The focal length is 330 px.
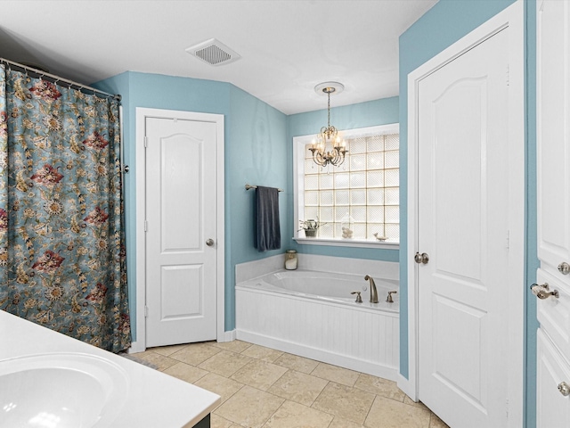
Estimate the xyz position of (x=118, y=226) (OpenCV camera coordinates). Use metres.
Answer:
(-1.45, 0.11, 2.86)

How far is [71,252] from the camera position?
2580 mm

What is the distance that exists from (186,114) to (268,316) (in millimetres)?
1958

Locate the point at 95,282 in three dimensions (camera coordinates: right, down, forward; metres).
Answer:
(-1.56, 0.56, 2.71)

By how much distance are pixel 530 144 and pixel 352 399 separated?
1.79m

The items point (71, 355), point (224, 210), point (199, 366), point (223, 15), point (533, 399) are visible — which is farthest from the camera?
point (224, 210)

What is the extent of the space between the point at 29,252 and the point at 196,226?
1.21m

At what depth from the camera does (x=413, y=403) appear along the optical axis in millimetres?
2086

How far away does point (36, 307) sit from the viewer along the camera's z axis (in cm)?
236

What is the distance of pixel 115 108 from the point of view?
2.89 m

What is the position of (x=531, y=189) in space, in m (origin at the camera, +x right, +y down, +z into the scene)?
(1.02, -0.10, 1.36)

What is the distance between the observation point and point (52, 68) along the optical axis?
9.19 ft

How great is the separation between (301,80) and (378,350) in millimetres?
2393

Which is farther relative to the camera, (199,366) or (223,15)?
(199,366)

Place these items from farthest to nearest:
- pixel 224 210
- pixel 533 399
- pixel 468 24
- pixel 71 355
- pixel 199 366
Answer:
pixel 224 210 > pixel 199 366 > pixel 468 24 > pixel 533 399 > pixel 71 355

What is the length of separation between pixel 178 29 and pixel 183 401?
2.29 meters

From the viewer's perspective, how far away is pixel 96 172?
2.73 meters

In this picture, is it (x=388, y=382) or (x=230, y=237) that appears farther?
(x=230, y=237)

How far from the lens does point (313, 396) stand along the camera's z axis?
219 cm

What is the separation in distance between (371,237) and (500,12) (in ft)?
8.36

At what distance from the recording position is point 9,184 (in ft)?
7.32

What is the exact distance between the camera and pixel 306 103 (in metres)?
3.69

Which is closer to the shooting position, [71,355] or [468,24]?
[71,355]
